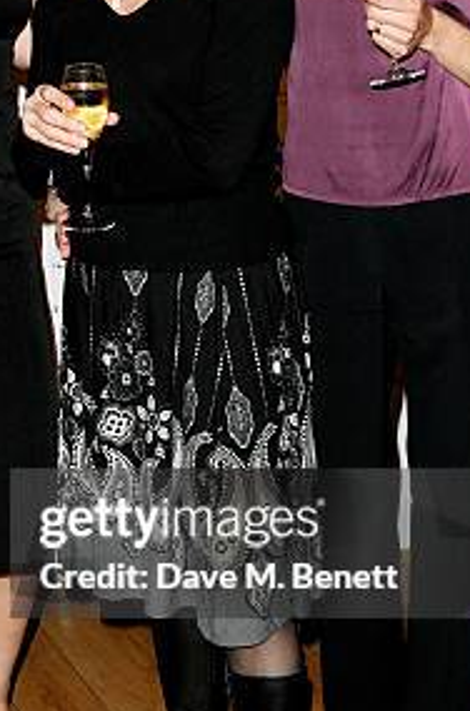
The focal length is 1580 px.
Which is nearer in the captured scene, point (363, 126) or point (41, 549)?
point (363, 126)

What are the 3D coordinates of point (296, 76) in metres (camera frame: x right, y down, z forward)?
(0.09, -0.40, 2.28)

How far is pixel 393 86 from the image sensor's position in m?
2.21

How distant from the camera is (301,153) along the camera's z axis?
2303 mm

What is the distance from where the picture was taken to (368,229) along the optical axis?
89.0 inches

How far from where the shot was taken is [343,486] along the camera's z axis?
239cm

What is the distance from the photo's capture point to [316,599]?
2376mm

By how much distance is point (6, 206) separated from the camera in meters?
2.51

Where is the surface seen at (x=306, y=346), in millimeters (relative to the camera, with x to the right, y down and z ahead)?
(103, -13, 2312)

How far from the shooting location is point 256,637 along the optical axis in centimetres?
226

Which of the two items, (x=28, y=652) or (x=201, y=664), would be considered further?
(x=28, y=652)

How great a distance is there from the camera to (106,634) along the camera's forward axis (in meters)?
3.45

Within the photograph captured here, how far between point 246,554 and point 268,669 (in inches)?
7.0

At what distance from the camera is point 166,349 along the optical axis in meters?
2.22

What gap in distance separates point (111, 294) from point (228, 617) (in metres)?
0.49

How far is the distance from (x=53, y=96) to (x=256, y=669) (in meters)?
0.87

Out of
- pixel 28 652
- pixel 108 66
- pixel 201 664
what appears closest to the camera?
pixel 108 66

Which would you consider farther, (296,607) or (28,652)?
(28,652)

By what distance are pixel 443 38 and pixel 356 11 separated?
0.58 feet

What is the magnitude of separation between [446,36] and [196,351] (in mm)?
545

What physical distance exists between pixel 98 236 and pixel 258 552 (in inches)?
19.7

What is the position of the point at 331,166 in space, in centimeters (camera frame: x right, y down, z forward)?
(14, -27, 227)

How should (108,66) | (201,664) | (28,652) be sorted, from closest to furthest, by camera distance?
(108,66), (201,664), (28,652)
